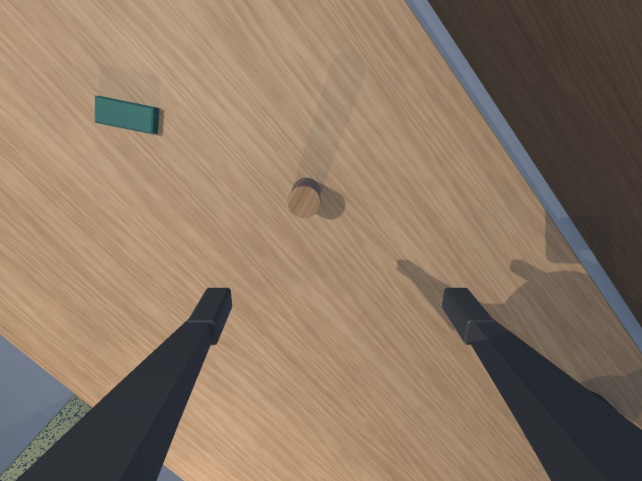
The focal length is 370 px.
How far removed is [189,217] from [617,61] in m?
0.755

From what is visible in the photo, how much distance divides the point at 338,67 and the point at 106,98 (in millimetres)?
198

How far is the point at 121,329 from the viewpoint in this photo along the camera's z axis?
389 millimetres

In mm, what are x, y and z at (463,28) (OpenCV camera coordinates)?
(388, -578, 998)

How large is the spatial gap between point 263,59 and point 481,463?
0.509m

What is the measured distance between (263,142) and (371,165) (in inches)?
3.97

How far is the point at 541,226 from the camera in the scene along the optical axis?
1.166ft

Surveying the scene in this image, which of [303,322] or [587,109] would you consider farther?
[587,109]

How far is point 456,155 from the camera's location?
33.5 cm

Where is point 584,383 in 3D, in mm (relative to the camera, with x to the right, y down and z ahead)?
(295, 160, 410)

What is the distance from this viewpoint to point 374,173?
34.0 centimetres

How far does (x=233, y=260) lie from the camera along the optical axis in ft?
1.199

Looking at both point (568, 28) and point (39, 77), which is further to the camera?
point (568, 28)

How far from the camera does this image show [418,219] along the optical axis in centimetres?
35.3

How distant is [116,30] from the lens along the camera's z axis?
30.5 centimetres

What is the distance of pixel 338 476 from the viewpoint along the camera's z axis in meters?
0.450

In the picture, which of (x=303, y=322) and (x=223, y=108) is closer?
(x=223, y=108)
